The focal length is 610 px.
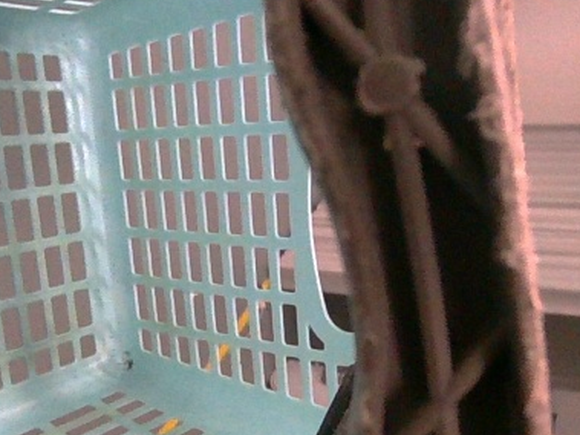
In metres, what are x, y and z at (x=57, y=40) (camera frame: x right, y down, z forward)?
(-0.116, -0.088, 0.318)

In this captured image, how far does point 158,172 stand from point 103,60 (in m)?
0.06

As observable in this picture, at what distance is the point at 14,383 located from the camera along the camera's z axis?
0.32m

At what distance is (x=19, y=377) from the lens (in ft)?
1.04

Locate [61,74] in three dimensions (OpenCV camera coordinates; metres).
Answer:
(-0.116, -0.072, 0.323)

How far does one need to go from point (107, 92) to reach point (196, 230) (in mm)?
87

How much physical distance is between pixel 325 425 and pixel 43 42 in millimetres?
279

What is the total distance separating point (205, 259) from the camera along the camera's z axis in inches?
12.53

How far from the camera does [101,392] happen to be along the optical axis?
1.113 feet

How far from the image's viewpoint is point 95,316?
345 millimetres

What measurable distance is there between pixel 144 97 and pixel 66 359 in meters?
0.15

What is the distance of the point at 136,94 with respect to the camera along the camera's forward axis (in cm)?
32.2

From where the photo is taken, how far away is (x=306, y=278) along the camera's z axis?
0.27 meters

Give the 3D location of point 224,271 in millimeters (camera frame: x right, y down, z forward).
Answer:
(-33, 28, 312)

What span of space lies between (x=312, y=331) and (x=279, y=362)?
1.02 inches

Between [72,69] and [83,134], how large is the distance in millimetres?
33

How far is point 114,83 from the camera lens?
327 millimetres

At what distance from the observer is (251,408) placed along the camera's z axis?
30.7 centimetres
